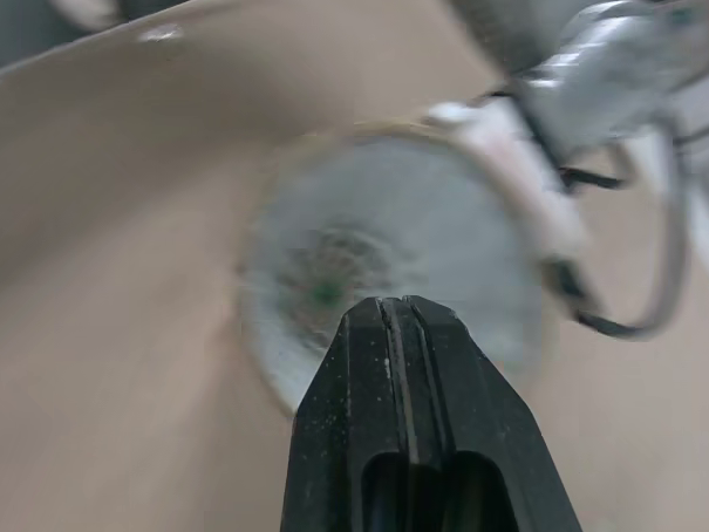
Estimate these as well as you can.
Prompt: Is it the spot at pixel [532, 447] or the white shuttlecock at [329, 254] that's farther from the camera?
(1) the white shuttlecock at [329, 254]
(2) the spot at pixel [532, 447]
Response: (1)

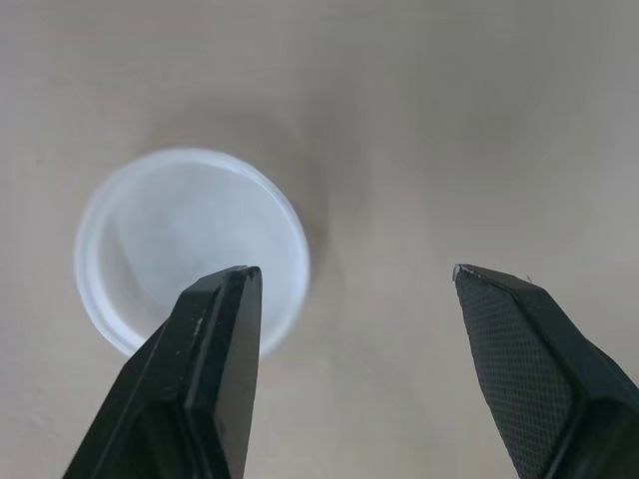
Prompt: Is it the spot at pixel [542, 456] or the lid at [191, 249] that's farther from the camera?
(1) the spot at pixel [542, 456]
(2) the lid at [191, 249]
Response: (2)

